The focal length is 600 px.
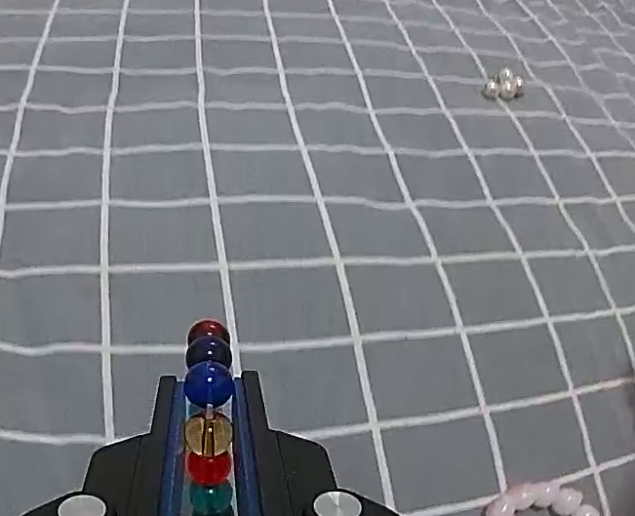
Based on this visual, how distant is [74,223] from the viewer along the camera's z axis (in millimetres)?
253

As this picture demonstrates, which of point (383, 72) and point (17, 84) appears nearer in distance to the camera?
point (17, 84)

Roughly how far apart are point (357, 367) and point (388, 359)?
0.01 m

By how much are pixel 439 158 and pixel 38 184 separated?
0.703ft

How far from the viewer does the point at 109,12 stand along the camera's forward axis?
37.1cm

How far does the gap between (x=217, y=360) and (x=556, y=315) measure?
8.23 inches

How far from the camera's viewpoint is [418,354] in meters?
0.25

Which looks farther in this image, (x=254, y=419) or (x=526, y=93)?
(x=526, y=93)

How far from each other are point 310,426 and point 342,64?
242mm

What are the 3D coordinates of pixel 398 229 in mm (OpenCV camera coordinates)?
(39, -14, 289)

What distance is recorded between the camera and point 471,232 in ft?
0.98

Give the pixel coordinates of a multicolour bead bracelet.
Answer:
(208, 436)

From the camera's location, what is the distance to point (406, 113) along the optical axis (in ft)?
1.16

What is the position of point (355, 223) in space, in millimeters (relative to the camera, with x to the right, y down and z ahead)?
(18, -16, 285)

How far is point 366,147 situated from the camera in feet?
1.06

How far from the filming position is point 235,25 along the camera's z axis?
384 millimetres

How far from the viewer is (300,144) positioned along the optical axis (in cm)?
31.4

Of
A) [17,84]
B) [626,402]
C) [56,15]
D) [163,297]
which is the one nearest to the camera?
[163,297]
